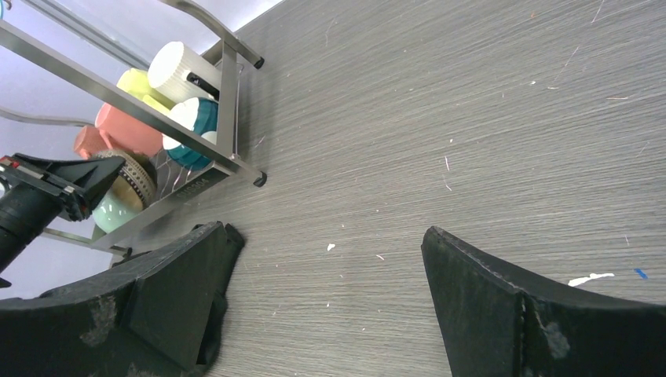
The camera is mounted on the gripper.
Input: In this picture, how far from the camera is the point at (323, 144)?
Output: 45.1 cm.
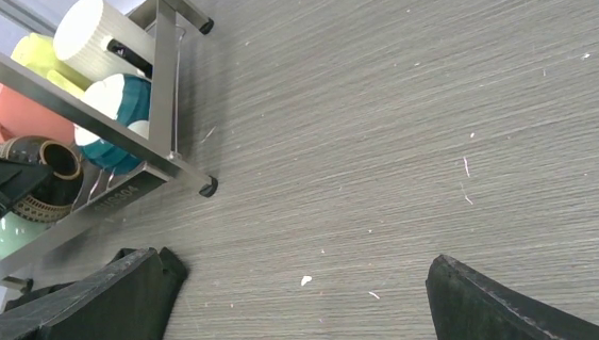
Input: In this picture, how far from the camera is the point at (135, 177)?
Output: 45.7 cm.
